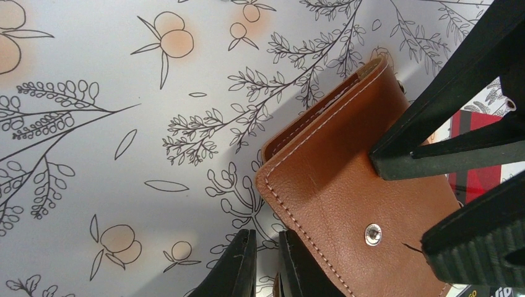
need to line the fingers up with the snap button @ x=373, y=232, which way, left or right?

Right

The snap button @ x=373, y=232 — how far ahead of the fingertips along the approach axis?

1.2 cm

